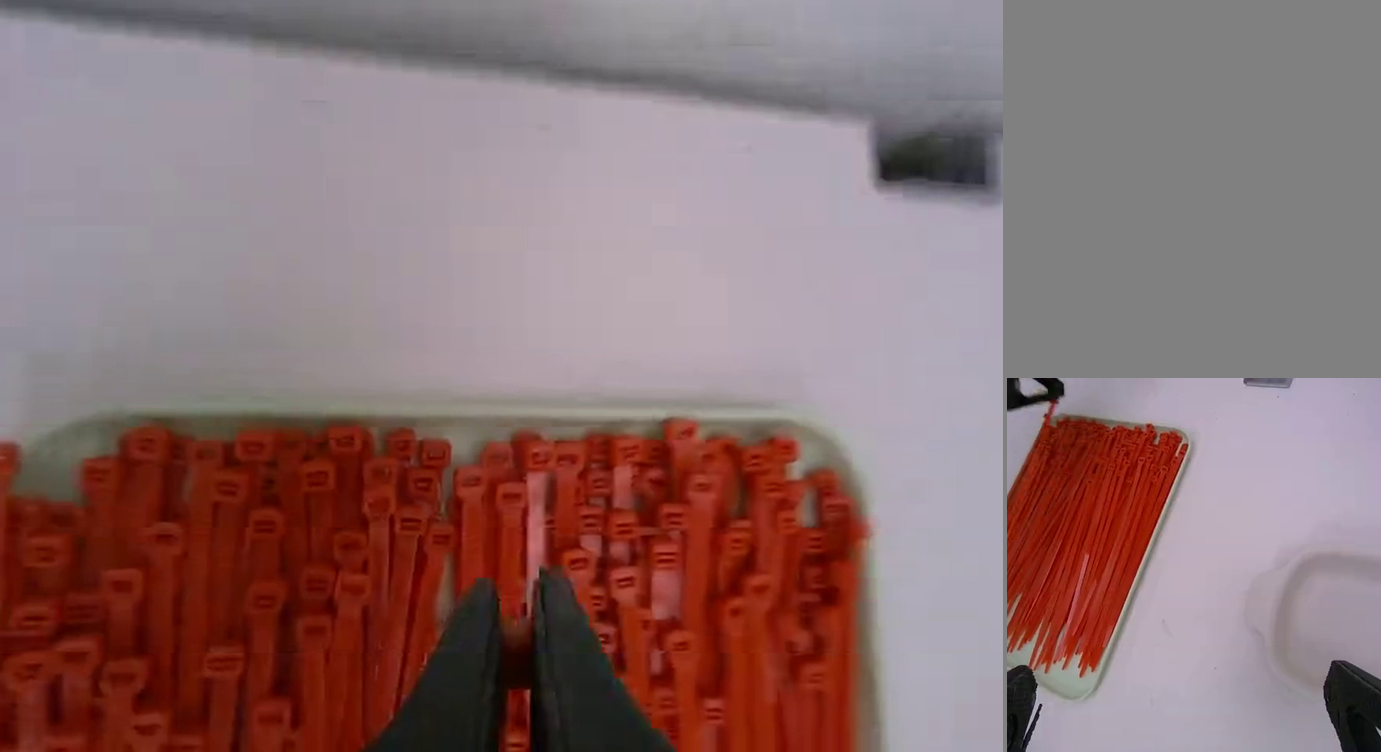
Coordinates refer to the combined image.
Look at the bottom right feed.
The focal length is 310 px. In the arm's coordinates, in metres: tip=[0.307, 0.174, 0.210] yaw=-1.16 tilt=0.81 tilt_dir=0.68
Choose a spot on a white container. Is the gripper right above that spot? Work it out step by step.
White container: at (1272, 604)
Spot straight below the gripper: (1245, 671)
Offset right in the image ~ 0.033 m
Offset up in the image ~ 0.062 m
Image right, in the arm's axes = (cos(yaw), sin(yaw)) = (cos(-1.16), sin(-1.16)) = (0.399, -0.917)
Image up, in the arm's axes = (-sin(yaw), cos(yaw)) = (0.917, 0.399)
Move = offset right * image right + offset up * image up = 0.033 * (0.399, -0.917) + 0.062 * (0.917, 0.399) = (0.070, -0.006) m
Goal = tip + move = (0.307, 0.174) + (0.070, -0.006) = (0.377, 0.168) m
Distance to move = sqrt(0.070**2 + (-0.006)**2) = 0.070 m
Lined up (within 0.02 m)? 0.070 >= 0.02, so no
